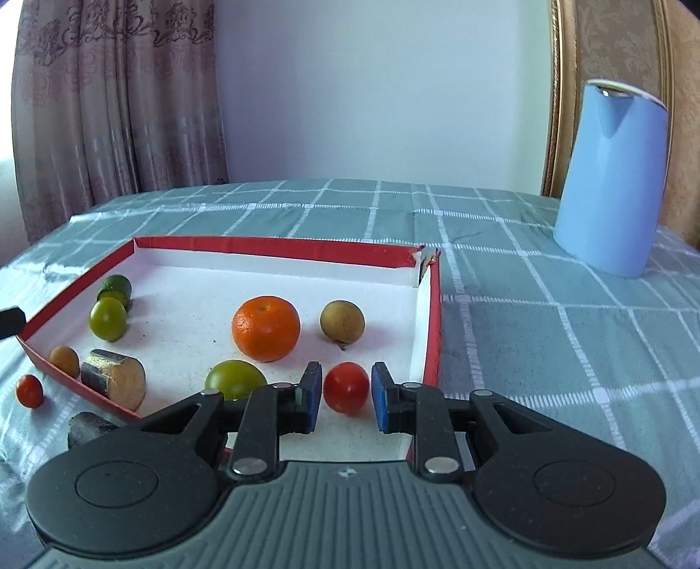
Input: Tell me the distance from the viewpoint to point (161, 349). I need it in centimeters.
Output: 21.5
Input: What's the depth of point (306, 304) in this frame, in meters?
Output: 0.259
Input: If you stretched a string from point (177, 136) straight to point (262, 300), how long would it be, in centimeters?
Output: 121.1
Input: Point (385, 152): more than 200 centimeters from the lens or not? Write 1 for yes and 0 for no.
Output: 0
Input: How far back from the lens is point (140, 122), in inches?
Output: 32.8
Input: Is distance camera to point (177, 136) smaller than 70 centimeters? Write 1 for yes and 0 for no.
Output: 0
